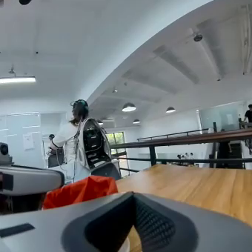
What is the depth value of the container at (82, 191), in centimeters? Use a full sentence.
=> In camera coordinates, the container at (82, 191) has a depth of 28.6 cm.
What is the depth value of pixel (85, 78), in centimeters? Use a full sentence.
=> In camera coordinates, pixel (85, 78) has a depth of 255.6 cm.
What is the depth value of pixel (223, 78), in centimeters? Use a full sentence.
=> In camera coordinates, pixel (223, 78) has a depth of 390.1 cm.
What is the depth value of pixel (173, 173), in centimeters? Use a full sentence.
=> In camera coordinates, pixel (173, 173) has a depth of 69.8 cm.
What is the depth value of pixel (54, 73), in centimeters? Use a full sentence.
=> In camera coordinates, pixel (54, 73) has a depth of 304.3 cm.
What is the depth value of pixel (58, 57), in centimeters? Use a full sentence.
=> In camera coordinates, pixel (58, 57) has a depth of 255.3 cm.
